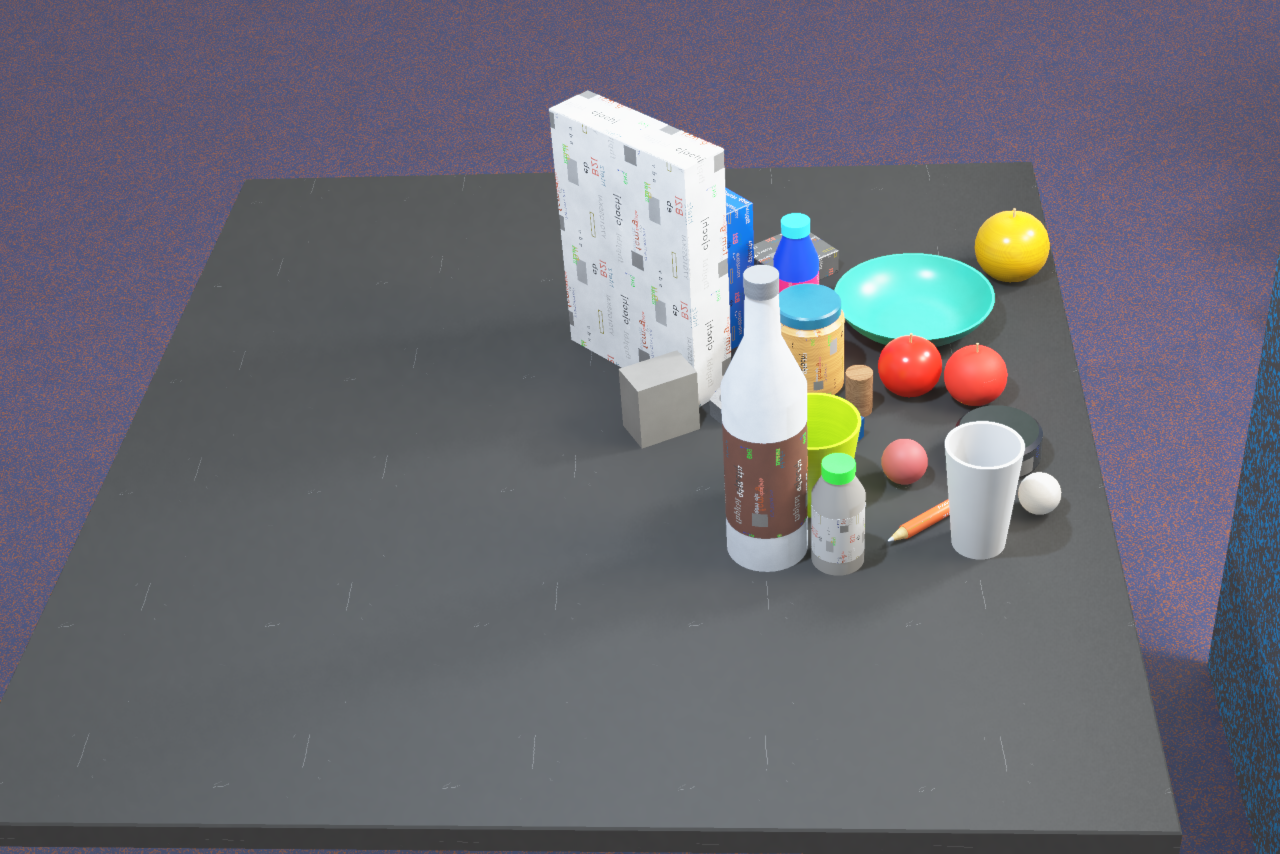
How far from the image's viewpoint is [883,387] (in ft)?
6.329

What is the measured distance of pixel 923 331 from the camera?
200.0 centimetres

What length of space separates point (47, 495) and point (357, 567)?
175.5 cm

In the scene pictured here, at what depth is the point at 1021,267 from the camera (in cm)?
203.4

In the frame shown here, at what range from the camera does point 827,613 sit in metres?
1.658

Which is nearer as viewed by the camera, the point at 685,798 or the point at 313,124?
the point at 685,798

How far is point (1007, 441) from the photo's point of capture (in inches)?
66.03

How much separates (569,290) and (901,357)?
0.369 metres

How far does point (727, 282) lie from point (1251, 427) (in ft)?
3.271

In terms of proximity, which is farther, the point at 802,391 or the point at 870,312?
the point at 870,312

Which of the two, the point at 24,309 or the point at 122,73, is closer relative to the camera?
the point at 24,309

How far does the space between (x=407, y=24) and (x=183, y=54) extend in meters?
0.584

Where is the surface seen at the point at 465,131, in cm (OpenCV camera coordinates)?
(-41.1, -69.7, 434.2)

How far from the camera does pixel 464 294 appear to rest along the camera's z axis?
2.123 meters

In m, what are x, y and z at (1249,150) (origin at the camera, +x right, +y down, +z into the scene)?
(1.340, -0.608, 4.051)

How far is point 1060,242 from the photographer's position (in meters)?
3.793

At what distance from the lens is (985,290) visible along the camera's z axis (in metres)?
2.006

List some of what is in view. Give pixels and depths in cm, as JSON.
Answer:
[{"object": "bowl", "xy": [915, 298], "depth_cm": 205.3}, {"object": "block", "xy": [659, 399], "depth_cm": 184.5}]
